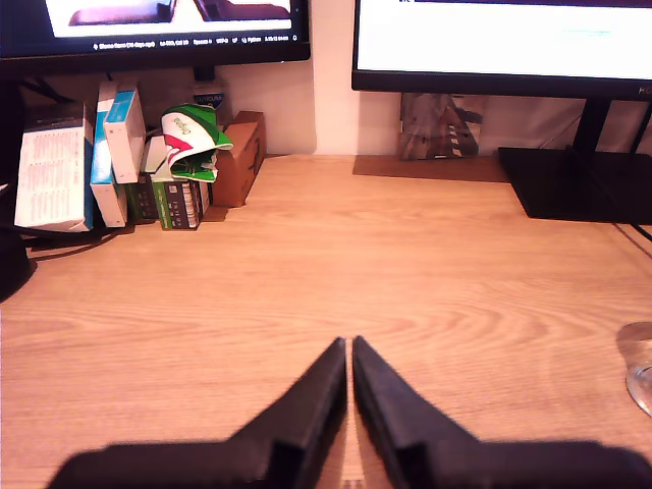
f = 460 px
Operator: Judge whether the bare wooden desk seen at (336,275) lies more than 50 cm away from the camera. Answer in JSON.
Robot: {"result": false}
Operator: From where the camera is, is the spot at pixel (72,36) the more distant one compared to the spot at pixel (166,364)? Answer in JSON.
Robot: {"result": true}
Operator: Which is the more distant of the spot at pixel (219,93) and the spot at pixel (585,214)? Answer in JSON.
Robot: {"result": "spot at pixel (219,93)"}
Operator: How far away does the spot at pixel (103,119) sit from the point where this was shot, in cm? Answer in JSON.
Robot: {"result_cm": 41.3}
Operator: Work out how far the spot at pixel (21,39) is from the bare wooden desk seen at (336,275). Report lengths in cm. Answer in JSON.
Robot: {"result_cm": 34.4}
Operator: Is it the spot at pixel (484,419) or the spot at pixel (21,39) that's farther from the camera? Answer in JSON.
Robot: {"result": "spot at pixel (21,39)"}
